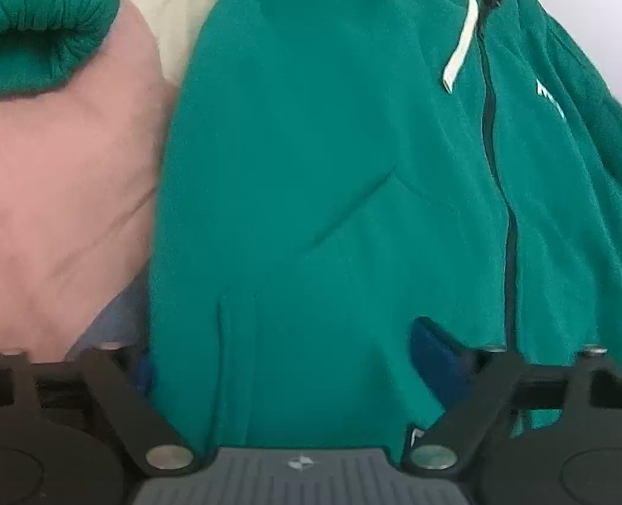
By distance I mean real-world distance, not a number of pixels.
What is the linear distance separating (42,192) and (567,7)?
68.04 inches

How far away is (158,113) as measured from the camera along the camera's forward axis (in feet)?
0.584

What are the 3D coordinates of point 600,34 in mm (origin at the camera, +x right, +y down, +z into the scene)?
(1094, -792, 1250)

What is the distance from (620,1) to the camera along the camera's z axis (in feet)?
3.648

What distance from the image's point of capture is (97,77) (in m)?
0.162

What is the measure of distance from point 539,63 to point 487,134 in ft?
0.716

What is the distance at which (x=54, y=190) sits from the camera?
140 mm

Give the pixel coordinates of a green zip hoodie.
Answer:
(334,156)

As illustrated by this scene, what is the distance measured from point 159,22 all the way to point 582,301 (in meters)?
0.361

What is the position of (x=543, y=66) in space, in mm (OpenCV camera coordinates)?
(284, -221, 450)

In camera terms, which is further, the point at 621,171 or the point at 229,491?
the point at 621,171

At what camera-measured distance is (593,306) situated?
0.320 metres

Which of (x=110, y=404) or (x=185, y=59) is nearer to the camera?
(x=110, y=404)

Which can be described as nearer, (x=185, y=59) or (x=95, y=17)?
(x=95, y=17)

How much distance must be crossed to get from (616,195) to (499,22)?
243 millimetres

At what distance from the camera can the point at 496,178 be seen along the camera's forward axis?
31.7cm

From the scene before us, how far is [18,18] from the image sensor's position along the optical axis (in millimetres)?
120

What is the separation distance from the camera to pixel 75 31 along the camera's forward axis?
143 millimetres
